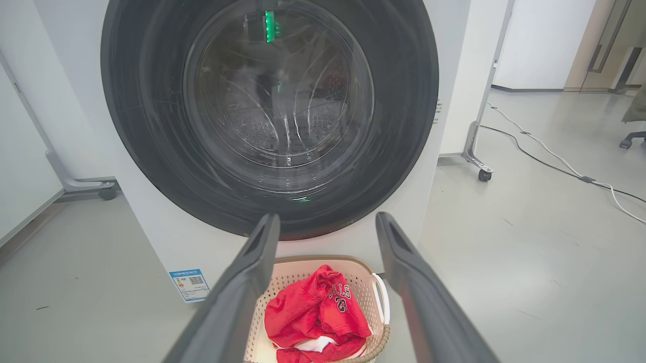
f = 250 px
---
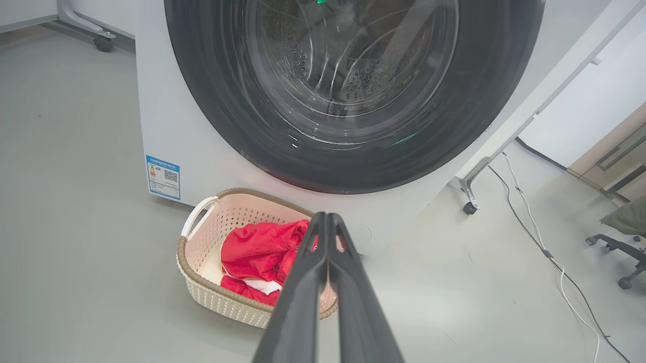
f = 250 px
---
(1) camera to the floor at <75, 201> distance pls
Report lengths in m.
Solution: From where the picture was taken, the floor at <75, 201> is about 0.473 metres away.
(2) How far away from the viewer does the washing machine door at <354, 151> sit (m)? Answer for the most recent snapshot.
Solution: Relative to the camera, the washing machine door at <354, 151> sits at a depth of 0.407 metres.
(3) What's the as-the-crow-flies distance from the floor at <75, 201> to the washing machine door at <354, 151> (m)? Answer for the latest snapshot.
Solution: In the real scene, the floor at <75, 201> and the washing machine door at <354, 151> are separated by 0.561 metres, point to point.
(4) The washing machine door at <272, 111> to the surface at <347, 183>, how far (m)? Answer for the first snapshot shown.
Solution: The direct distance between the washing machine door at <272, 111> and the surface at <347, 183> works out to 0.176 metres.
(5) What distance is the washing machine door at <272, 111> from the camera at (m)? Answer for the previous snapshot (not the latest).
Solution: The depth of the washing machine door at <272, 111> is 0.412 metres.
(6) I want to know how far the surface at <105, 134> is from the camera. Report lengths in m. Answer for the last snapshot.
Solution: The photo places the surface at <105, 134> at a depth of 0.615 metres.
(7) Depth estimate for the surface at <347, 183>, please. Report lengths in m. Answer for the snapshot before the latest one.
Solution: The surface at <347, 183> sits 0.428 metres from the camera.
